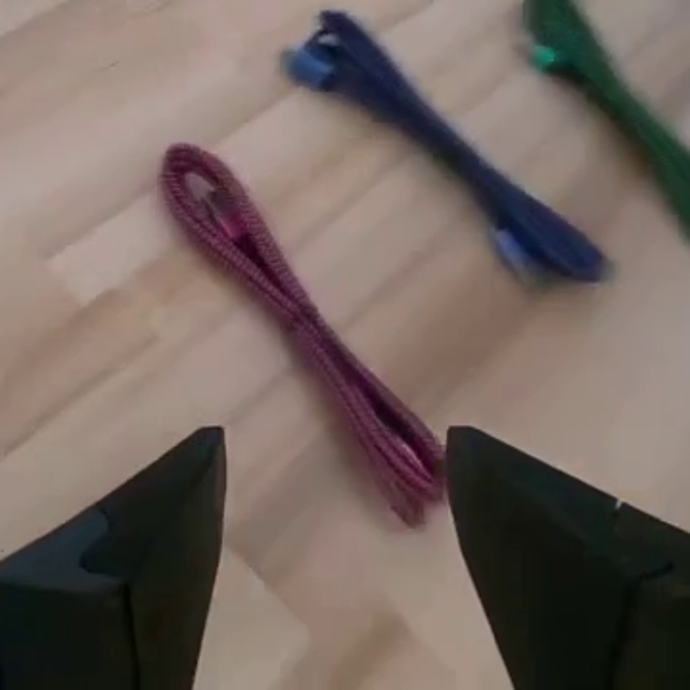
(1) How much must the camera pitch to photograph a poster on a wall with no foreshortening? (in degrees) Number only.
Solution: 64
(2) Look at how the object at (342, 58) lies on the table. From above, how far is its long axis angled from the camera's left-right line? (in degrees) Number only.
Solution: 39
